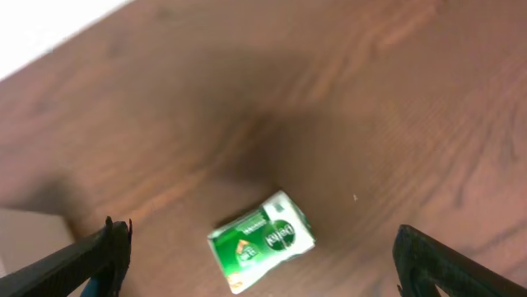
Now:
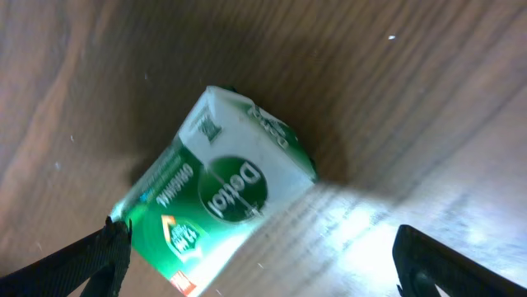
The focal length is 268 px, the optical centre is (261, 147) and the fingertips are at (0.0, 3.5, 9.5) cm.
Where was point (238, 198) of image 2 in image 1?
[281, 238]
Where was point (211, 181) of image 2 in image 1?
[271, 228]
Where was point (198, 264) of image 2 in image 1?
[249, 269]
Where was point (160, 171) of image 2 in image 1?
[251, 219]
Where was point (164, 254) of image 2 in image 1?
[232, 260]
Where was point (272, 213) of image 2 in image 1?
[293, 253]
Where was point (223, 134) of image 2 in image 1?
[284, 211]
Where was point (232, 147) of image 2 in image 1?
[285, 217]
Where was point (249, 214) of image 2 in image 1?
[283, 247]
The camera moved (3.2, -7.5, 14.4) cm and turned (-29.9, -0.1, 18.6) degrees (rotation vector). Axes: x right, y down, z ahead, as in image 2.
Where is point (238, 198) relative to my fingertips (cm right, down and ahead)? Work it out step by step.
Match in image 1: (281, 238)
Lens distortion: small
Without the rotation = (281, 238) rotated by (29.9, 0.1, -18.6) degrees = (285, 86)
Disparity in y = 86 − 198 = -112 px
Pixels from centre = 86 − 147 = -61 px
Depth = (focal length × move down − pixels from centre × move ahead) / disparity = (268 × (-7.5) − (-61) × 14.4) / (-112) = (-2010 − (-878.4)) / (-112) = -1131.6 / (-112) = 10.1 cm
Right of the camera = (x − centre x) × depth / focal length = (238 − 261) × 10.1 / 268 = -0.9 cm
Down from the camera = (y − centre y) × depth / focal length = (198 − 147) × 10.1 / 268 = 1.9 cm
Offset = (right, down, depth) − fingertips = (-0.9, 1.9, 10.1) − (0.0, 3.5, 9.5) = (-0.9, -1.6, 0.6) cm
Would closing now pinch that exact spot? maybe
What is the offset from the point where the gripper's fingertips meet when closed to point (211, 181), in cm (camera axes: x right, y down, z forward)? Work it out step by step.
Match in image 1: (271, 228)
Lens distortion: small
Without the rotation = (271, 228) rotated by (29.9, 0.1, -18.6) degrees = (273, 80)
Disparity in y = 80 − 181 = -101 px
Pixels from centre = 80 − 147 = -67 px
Depth = (focal length × move down − pixels from centre × move ahead) / disparity = (268 × (-7.5) − (-67) × 14.4) / (-101) = (-2010 − (-964.8)) / (-101) = -1045.2 / (-101) = 10.3 cm
Right of the camera = (x − centre x) × depth / focal length = (211 − 261) × 10.3 / 268 = -1.9 cm
Down from the camera = (y − centre y) × depth / focal length = (181 − 147) × 10.3 / 268 = 1.3 cm
Offset = (right, down, depth) − fingertips = (-1.9, 1.3, 10.3) − (0.0, 3.5, 9.5) = (-1.9, -2.2, 0.8) cm
Would closing now pinch that exact spot? no
